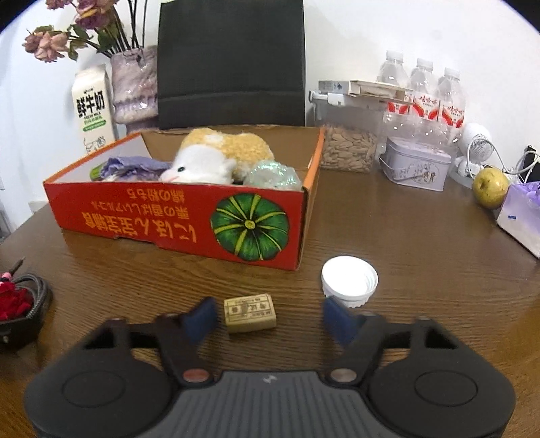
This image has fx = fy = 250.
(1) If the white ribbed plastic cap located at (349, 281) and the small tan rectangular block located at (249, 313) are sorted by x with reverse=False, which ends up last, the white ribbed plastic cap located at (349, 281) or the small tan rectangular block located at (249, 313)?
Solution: The white ribbed plastic cap
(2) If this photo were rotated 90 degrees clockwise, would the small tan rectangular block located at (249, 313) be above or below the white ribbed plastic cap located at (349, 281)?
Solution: Above
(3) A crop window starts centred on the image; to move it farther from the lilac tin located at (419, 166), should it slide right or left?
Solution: Left
